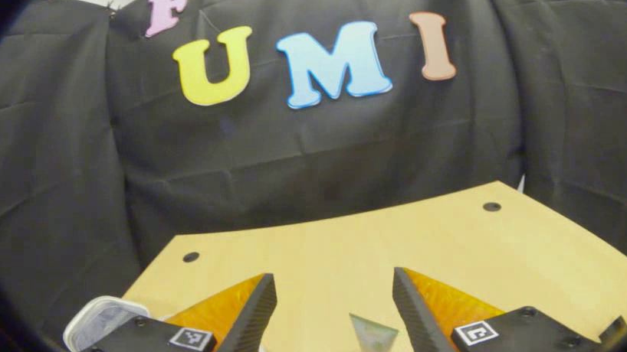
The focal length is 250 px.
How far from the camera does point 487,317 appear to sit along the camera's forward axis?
68 mm

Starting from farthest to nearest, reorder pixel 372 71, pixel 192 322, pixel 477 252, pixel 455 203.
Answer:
1. pixel 372 71
2. pixel 455 203
3. pixel 477 252
4. pixel 192 322

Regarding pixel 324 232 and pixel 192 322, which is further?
pixel 324 232

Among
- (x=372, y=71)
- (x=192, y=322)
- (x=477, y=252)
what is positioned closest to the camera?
(x=192, y=322)

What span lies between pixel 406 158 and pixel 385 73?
38.3 centimetres

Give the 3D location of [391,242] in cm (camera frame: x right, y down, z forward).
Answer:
(18.6, 18.7, 54.8)

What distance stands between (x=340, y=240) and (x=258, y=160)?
52.2 centimetres

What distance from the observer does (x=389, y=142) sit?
882 mm

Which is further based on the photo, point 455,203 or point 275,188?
point 275,188

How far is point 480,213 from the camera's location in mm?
559

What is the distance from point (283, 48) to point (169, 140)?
26.74 inches

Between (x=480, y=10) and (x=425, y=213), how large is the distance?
1.11 m

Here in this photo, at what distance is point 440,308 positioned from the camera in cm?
9.0

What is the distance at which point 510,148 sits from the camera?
0.82 meters

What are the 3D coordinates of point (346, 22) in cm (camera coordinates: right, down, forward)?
(12.2, -69.5, 78.0)

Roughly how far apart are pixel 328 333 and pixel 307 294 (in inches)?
4.62

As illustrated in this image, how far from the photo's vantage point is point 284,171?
0.95m

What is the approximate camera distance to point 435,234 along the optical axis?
0.53m

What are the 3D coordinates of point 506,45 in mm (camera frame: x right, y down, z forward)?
(888, -686, 692)

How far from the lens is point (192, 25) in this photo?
2.683ft

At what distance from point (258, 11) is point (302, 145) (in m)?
0.71

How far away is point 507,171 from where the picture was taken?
0.84 meters
